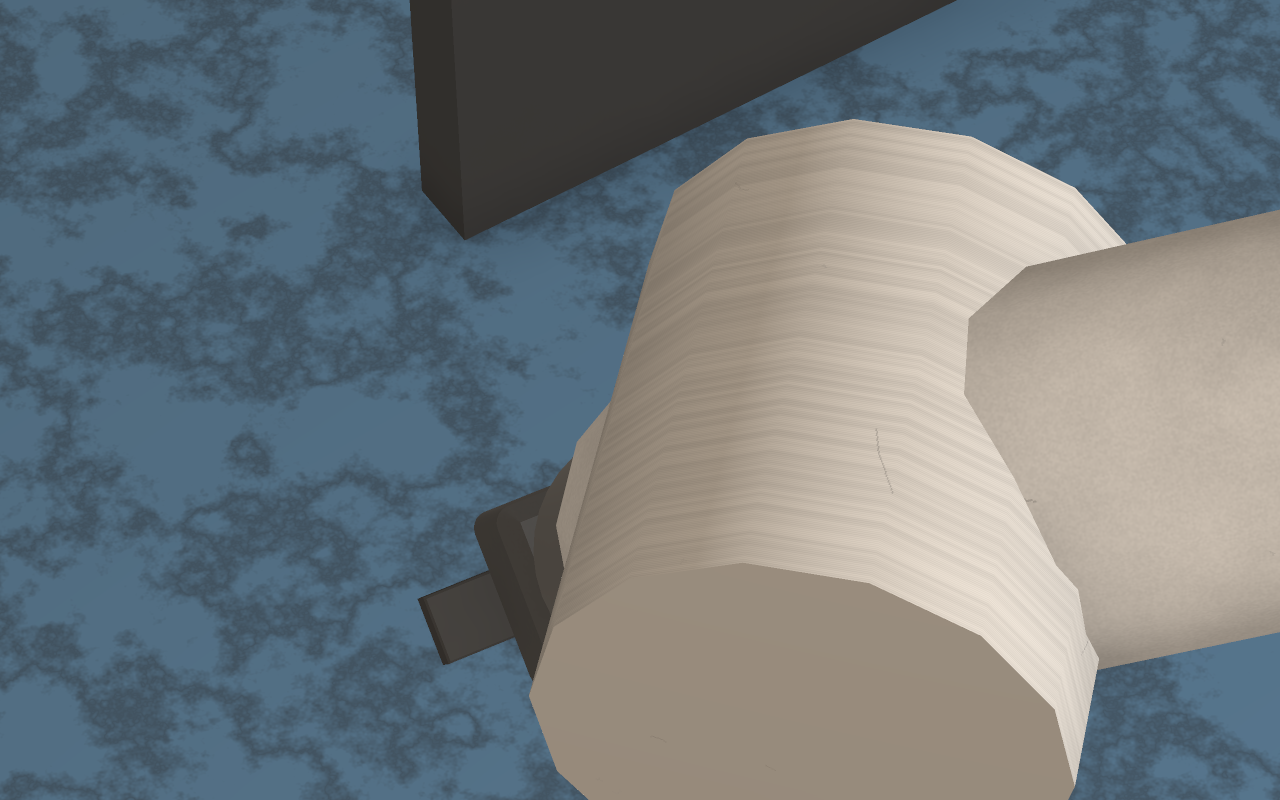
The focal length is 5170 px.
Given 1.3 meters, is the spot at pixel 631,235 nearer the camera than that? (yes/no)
No.

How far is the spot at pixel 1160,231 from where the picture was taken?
2.35 meters.

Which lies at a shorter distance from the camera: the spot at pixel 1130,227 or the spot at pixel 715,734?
The spot at pixel 715,734.

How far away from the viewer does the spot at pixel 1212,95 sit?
2.41 meters.

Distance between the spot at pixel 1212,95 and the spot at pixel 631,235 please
0.28 meters.

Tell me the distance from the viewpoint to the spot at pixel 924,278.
0.99 meters.

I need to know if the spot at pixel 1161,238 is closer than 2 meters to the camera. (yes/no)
Yes.

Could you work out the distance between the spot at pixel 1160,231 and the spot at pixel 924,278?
1.37 meters.

